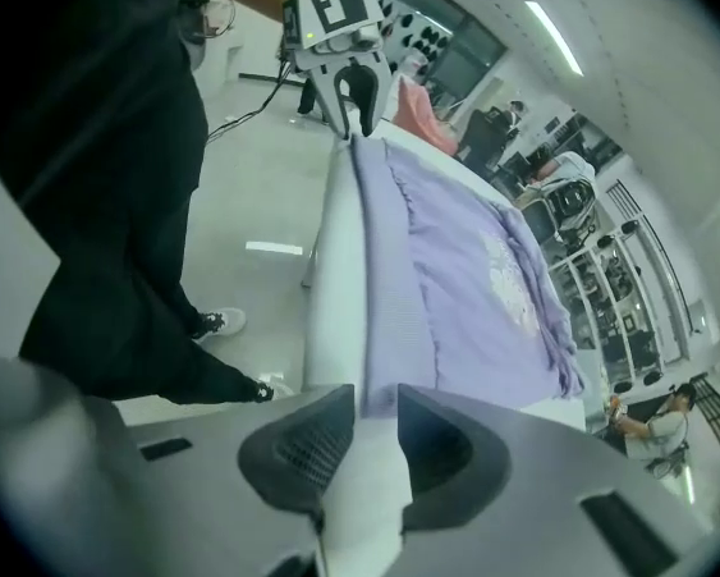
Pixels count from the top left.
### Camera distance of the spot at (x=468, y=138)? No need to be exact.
Close to 152 cm.

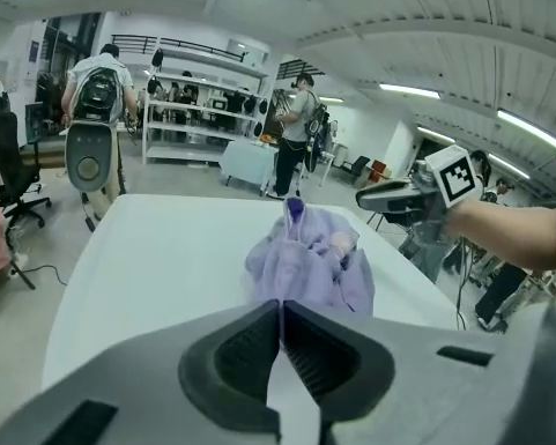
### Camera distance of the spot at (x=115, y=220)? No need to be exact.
Close to 29 cm.

